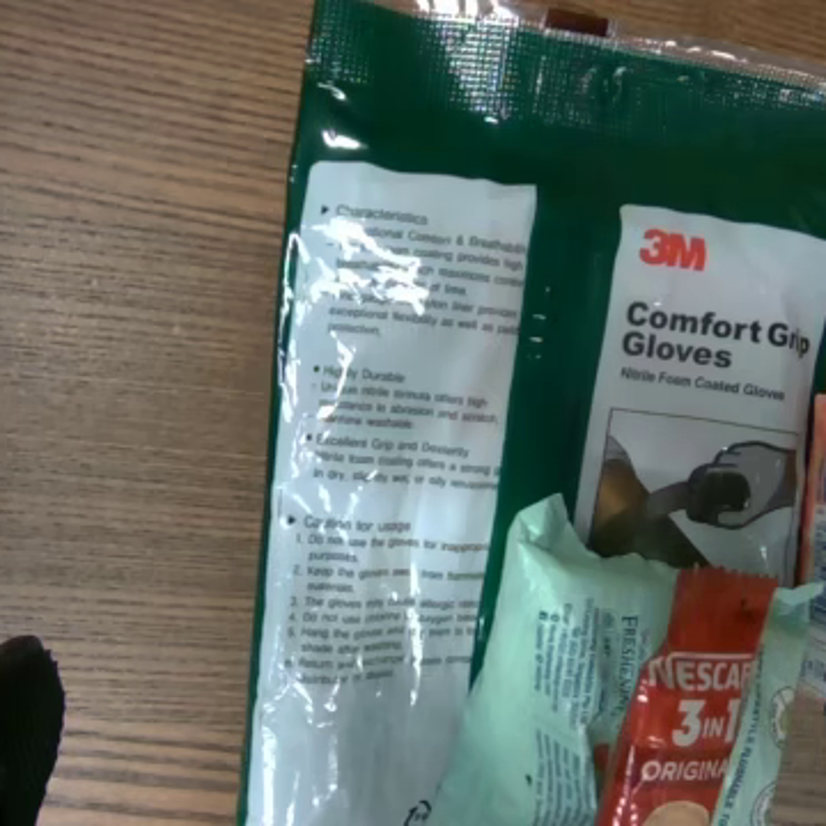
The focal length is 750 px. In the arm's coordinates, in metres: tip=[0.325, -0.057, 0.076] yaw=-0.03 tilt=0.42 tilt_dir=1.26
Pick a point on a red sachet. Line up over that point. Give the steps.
Red sachet: pixel (680, 730)
Going straight down, the gripper lands at: (404, 549)
Gap right in the image ≈ 0.046 m
Gap up in the image ≈ -0.024 m
Image right, in the arm's axes = (cos(yaw), sin(yaw)) = (cos(-0.03), sin(-0.03)) = (1.000, -0.030)
Image up, in the arm's axes = (-sin(yaw), cos(yaw)) = (0.030, 1.000)
Move = gap right × image right + gap up × image up = 0.046 × (1.000, -0.030) + (-0.024) × (0.030, 1.000) = (0.045, -0.025) m
Target = tip + move = (0.325, -0.057) + (0.045, -0.025) = (0.370, -0.082) m
Length of the move = √(0.045² + (-0.025)²) = 0.051 m
Lined up already (within 0.02 m)? 0.051 ≥ 0.02, so no
